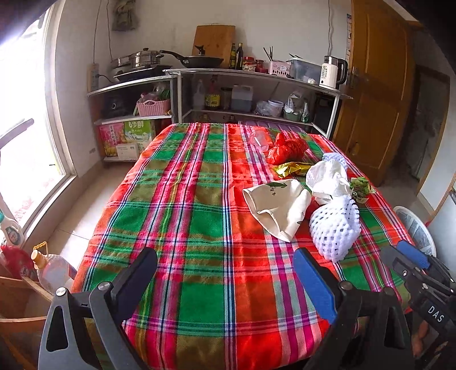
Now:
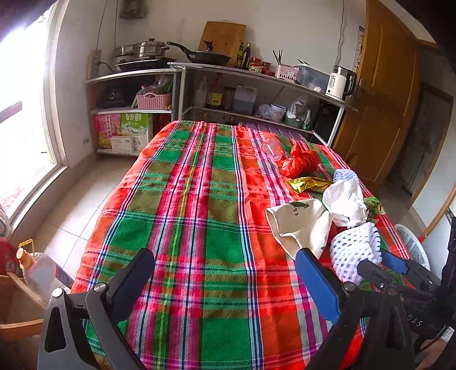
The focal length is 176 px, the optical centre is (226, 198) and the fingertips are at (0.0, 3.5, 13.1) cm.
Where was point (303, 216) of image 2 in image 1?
[281, 195]
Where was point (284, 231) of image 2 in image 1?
[260, 209]
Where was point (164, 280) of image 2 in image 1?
[153, 252]
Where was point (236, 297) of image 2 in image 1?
[213, 265]
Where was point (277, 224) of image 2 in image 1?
[253, 202]
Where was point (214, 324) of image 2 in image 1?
[192, 288]
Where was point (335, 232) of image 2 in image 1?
[314, 208]
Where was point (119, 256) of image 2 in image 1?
[119, 235]
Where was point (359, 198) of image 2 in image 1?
[343, 177]
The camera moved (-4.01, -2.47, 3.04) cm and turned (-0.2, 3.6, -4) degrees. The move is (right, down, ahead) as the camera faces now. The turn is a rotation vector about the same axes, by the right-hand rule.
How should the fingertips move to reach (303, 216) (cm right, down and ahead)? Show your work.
Same point in image 1: (281, 195)
Lens distortion: too large to triangulate
Estimated depth ≈ 21.9 cm
Right of the camera ≈ 10.4 cm
Down from the camera ≈ 2.4 cm
From the fingertips = (right, down, depth) - fingertips = (10.4, 2.4, 21.9) - (0.0, 3.5, 13.1) = (10.4, -1.1, 8.8) cm
Between the fingers? no
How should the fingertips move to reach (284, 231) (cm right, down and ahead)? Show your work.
Same point in image 1: (260, 209)
Lens distortion: too large to triangulate
Estimated depth ≈ 20.4 cm
Right of the camera ≈ 7.1 cm
Down from the camera ≈ 4.0 cm
From the fingertips = (right, down, depth) - fingertips = (7.1, 4.0, 20.4) - (0.0, 3.5, 13.1) = (7.1, 0.5, 7.3) cm
Between the fingers? no
